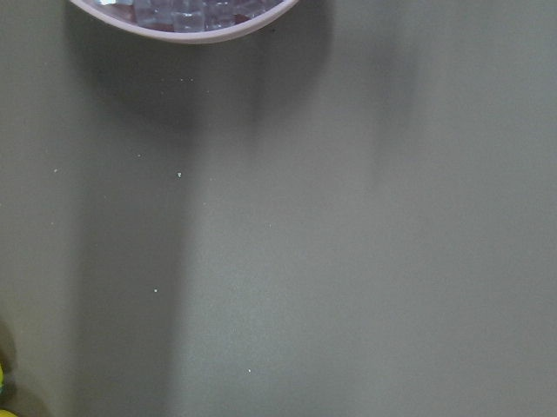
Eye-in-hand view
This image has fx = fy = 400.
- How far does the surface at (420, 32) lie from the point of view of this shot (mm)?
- 316mm
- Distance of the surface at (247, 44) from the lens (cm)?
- 31.5cm
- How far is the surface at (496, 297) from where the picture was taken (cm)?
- 34.5cm
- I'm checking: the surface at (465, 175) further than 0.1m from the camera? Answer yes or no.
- Yes
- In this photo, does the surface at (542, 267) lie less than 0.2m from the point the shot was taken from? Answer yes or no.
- No
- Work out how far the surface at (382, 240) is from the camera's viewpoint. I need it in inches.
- 13.3in
